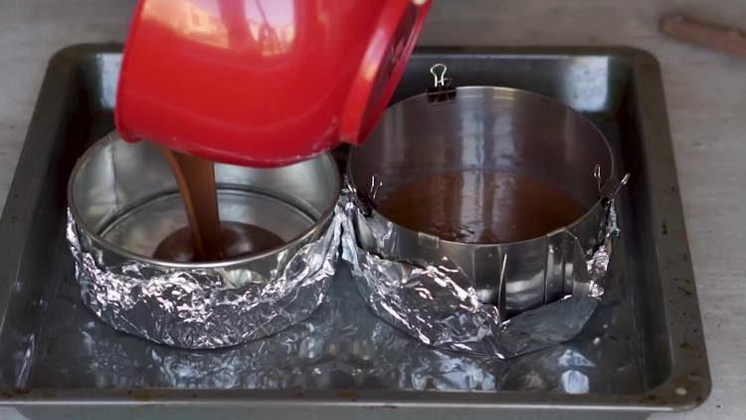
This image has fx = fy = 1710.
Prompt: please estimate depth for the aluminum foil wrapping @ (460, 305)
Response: 1.23 meters

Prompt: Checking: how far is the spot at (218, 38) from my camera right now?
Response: 1.03 meters

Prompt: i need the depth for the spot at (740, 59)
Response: 1.53 meters

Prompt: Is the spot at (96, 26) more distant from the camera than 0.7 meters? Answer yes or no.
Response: yes

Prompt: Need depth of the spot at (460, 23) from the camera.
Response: 1.57 meters

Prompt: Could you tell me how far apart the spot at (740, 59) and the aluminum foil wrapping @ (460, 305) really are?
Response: 0.45 meters

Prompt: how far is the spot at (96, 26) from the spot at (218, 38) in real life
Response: 0.56 meters

